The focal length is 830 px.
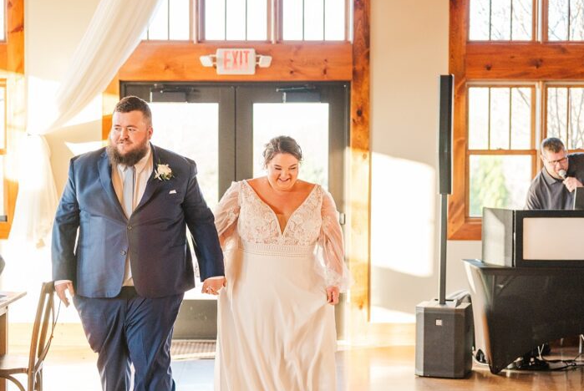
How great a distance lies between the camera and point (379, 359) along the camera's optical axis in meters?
6.62

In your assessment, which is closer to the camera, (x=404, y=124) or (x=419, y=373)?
(x=419, y=373)

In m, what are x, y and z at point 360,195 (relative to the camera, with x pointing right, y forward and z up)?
(0.59, 7.29, 0.00)

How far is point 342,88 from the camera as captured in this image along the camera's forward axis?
7354 mm

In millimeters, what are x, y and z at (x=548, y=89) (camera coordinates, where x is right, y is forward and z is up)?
(2242, 7459, 923)

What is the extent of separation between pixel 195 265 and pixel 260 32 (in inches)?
91.3

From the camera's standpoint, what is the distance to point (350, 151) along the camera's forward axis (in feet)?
24.0

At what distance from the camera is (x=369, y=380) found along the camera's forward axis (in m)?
5.86

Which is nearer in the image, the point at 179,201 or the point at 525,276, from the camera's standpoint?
the point at 179,201

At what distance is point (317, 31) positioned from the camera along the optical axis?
736cm

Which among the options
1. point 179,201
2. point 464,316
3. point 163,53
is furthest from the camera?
point 163,53

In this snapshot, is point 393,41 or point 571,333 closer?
point 571,333

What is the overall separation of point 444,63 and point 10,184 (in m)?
3.91

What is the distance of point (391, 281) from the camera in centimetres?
731

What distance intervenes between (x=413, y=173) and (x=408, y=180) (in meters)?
0.07

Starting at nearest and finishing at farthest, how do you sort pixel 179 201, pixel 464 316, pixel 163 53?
pixel 179 201
pixel 464 316
pixel 163 53

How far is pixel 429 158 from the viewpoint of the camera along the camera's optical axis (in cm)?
732

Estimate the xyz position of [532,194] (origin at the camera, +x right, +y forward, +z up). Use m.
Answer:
(1.97, 6.95, 0.01)

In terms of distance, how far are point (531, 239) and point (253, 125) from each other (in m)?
2.59

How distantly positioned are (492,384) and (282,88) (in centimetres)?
306

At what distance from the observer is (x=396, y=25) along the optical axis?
7.32 m

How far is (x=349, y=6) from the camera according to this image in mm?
7358

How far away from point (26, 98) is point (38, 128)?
30 cm
